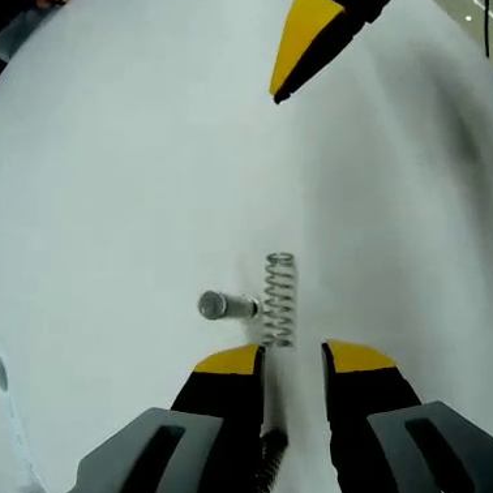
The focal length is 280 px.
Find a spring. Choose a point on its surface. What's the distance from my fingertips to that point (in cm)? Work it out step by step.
Where the fingertips would meet: at (295, 345), depth ≈ 11.6 cm
Spring: at (278, 305), depth ≈ 14.7 cm
Ahead = object depth - fingertip depth = 14.7 - 11.6 = 3.1 cm
Right of the fingertips ≈ -0.9 cm
Down from the fingertips ≈ -0.9 cm
Total distance = sqrt(ahead^2 + right^2 + down^2) = sqrt(3.1^2 + (-0.9)^2 + (-0.9)^2) = 3.4 cm
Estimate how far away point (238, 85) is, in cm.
20.9
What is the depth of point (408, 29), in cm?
22.2
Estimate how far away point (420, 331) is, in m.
0.13
